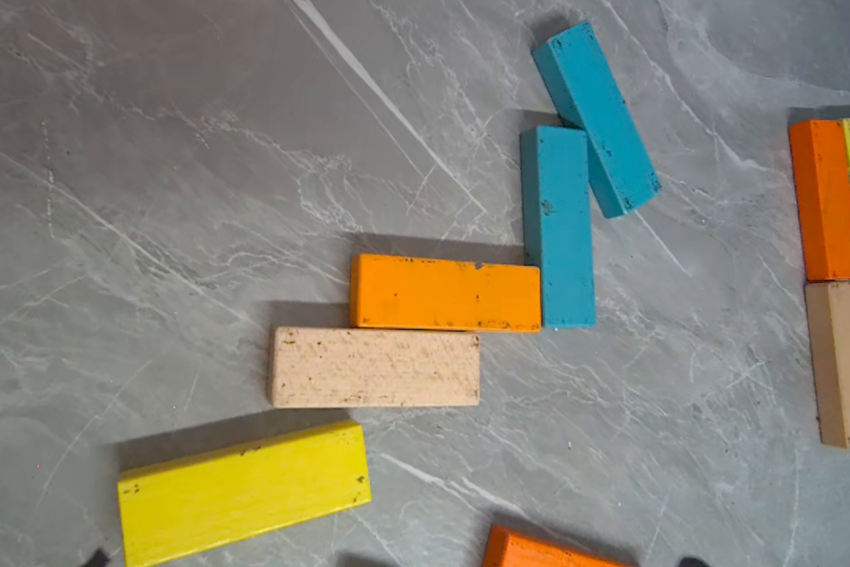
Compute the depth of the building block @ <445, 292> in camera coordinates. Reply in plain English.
Approximately 24.5cm.
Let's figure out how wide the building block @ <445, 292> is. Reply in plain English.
It measures about 2.8cm.
